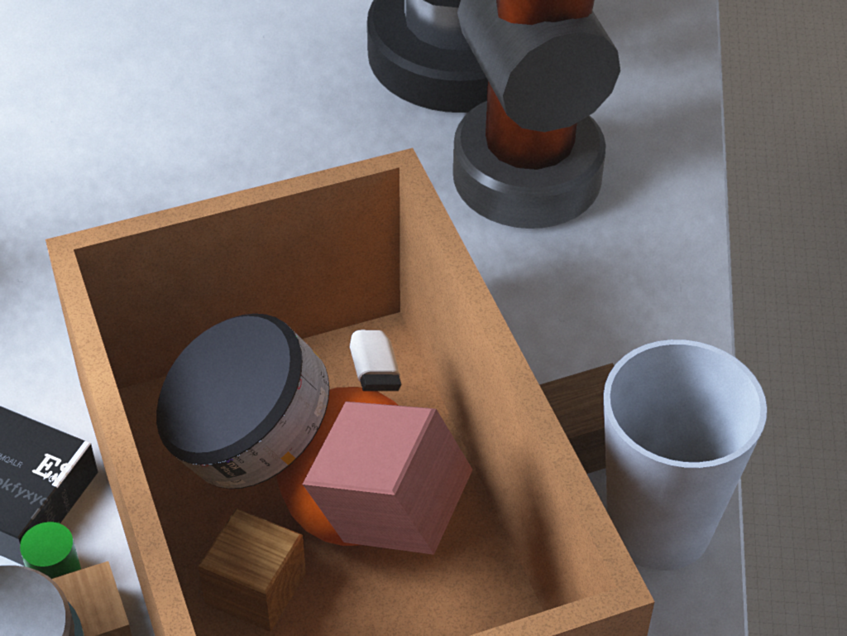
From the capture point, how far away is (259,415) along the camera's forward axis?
2.565ft

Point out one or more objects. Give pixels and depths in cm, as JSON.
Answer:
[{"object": "can", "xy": [242, 401], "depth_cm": 79.2}, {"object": "plug", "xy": [375, 361], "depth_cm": 83.4}]

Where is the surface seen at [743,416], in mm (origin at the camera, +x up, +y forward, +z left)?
(-49, 810, -158)

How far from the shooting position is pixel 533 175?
99.3 centimetres

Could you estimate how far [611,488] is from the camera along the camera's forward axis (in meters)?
0.822

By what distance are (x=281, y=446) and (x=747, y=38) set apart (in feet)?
4.827

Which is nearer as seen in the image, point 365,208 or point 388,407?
point 388,407

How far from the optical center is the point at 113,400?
30.28 inches

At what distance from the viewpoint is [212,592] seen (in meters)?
0.817

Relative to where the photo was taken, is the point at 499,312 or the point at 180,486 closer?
the point at 499,312

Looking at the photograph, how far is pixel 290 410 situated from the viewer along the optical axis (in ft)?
2.572

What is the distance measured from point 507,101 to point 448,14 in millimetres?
143

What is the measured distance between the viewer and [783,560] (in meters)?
1.594

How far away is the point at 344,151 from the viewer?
1055 millimetres

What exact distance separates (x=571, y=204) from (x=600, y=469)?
0.612 ft

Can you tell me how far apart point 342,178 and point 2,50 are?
1.204 ft

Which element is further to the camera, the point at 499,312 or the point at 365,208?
the point at 365,208

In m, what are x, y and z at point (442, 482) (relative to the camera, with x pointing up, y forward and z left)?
(-0.076, 0.754, -0.009)
